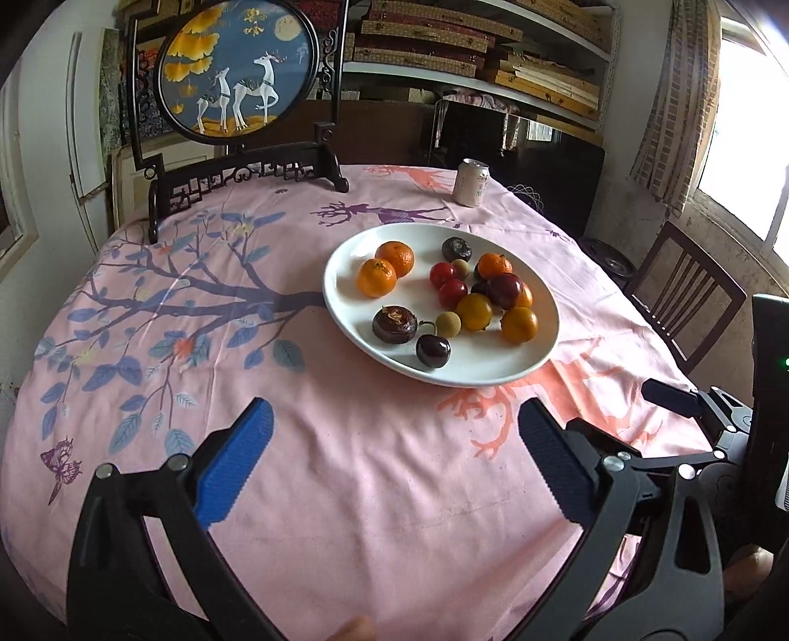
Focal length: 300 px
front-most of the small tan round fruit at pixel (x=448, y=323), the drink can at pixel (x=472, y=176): The small tan round fruit.
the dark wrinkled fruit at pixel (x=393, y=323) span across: 1.6 inches.
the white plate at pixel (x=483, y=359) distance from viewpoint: 10.7 inches.
